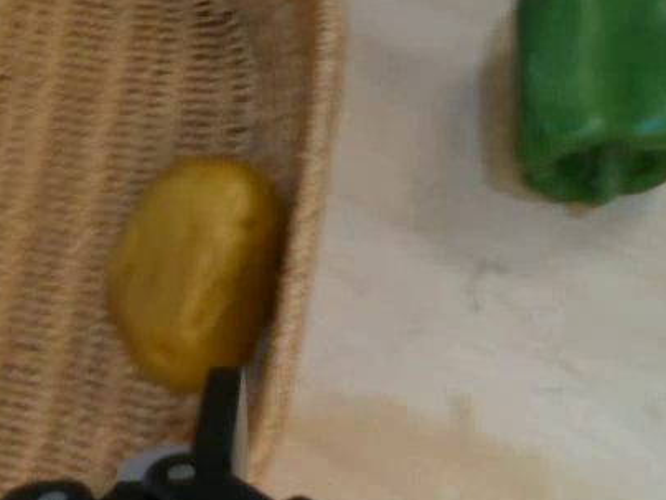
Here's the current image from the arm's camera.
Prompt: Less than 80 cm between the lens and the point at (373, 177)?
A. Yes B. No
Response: A

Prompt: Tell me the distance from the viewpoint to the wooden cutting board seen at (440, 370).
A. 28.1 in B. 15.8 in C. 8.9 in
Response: B

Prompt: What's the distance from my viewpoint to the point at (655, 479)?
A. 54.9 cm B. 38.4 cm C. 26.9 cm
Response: B

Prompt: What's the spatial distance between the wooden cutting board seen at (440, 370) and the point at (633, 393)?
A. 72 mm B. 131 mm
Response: A

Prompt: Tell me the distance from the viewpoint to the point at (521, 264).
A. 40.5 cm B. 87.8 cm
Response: A

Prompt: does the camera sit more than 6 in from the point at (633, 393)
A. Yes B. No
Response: A

